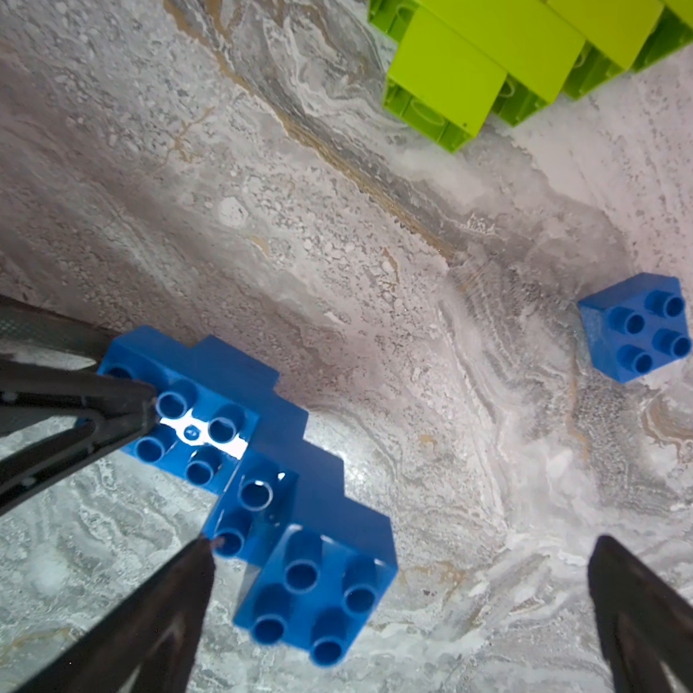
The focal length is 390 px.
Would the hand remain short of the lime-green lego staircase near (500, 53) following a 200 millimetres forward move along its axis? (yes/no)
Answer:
No.
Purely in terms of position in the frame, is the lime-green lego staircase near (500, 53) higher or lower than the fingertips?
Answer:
Higher.
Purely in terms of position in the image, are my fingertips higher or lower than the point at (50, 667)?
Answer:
Higher.
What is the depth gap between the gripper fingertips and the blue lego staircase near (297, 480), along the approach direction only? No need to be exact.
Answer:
18 millimetres.
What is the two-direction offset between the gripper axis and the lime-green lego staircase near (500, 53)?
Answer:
Right by 30 millimetres, then up by 107 millimetres.
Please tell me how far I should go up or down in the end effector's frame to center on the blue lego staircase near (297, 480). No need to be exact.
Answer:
Up by 7 millimetres.
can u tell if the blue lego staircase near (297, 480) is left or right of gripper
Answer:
Left.
